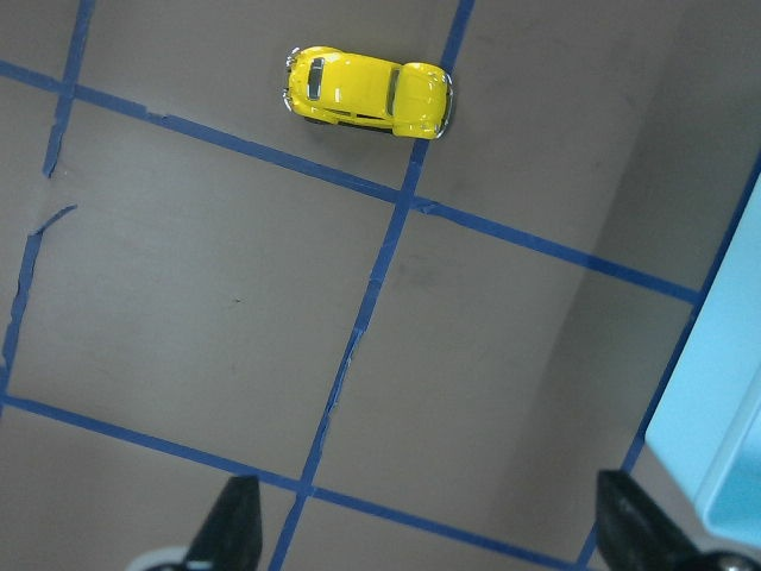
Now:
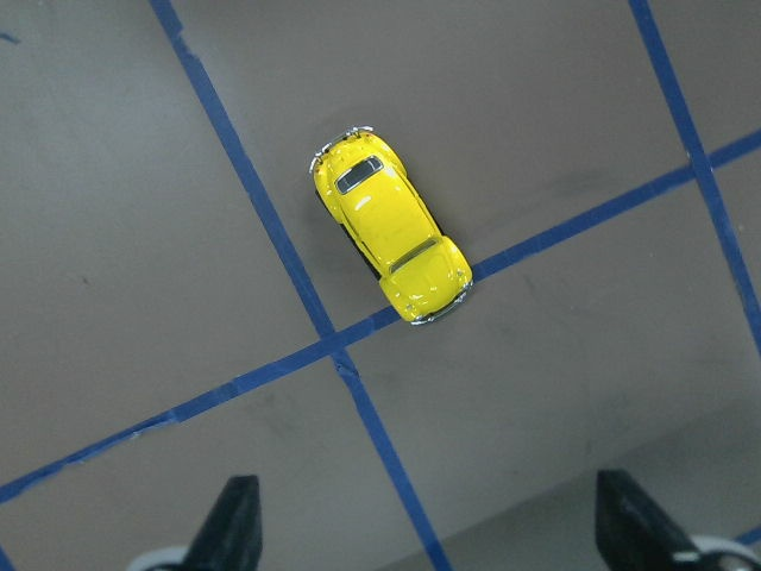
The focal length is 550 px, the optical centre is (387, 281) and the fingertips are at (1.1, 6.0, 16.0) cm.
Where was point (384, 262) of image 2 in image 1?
[381, 112]
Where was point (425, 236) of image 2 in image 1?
[387, 71]
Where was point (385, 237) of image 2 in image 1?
[365, 96]
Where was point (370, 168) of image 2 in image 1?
[319, 67]
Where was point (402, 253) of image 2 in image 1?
[385, 95]
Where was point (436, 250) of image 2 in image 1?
[404, 74]
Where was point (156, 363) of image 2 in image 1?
[318, 309]
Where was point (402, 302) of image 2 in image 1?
[418, 128]
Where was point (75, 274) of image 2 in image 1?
[229, 301]
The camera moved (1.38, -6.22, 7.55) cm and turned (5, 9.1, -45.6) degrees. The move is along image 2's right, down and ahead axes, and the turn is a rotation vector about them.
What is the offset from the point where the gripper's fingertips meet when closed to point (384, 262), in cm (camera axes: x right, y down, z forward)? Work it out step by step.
In image 1: (381, 112)
Lens distortion: small
Without the rotation = (381, 112) rotated by (-5, -9.1, 45.6) degrees = (405, 172)
Disparity in y = 172 − 262 = -90 px
Pixels from centre = 172 − 281 = -109 px
Depth = (focal length × move down − pixels from centre × move ahead) / disparity = (550 × (-6.22) − (-109) × 7.55) / (-90) = (-3421 − (-822.95)) / (-90) = -2598.05 / (-90) = 28.9 cm
Right of the camera = (x − centre x) × depth / focal length = (384 − 387) × 28.9 / 550 = -0.2 cm
Down from the camera = (y − centre y) × depth / focal length = (262 − 281) × 28.9 / 550 = -1.0 cm
From the fingertips = (right, down, depth) − fingertips = (-0.2, -1.0, 28.9) − (1.1, 6.0, 16.0) = (-1.3, -7.0, 12.9) cm
Between the fingers? no
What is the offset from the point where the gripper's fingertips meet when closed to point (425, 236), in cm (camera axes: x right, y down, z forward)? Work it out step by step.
In image 1: (387, 71)
Lens distortion: small
Without the rotation = (387, 71) rotated by (-5, -9.1, 45.6) degrees = (437, 149)
Disparity in y = 149 − 236 = -87 px
Pixels from centre = 149 − 281 = -132 px
Depth = (focal length × move down − pixels from centre × move ahead) / disparity = (550 × (-6.22) − (-132) × 7.55) / (-87) = (-3421 − (-996.6)) / (-87) = -2424.4 / (-87) = 27.9 cm
Right of the camera = (x − centre x) × depth / focal length = (425 − 387) × 27.9 / 550 = 1.9 cm
Down from the camera = (y − centre y) × depth / focal length = (236 − 281) × 27.9 / 550 = -2.3 cm
From the fingertips = (right, down, depth) − fingertips = (1.9, -2.3, 27.9) − (1.1, 6.0, 16.0) = (0.8, -8.3, 11.9) cm
Between the fingers? no
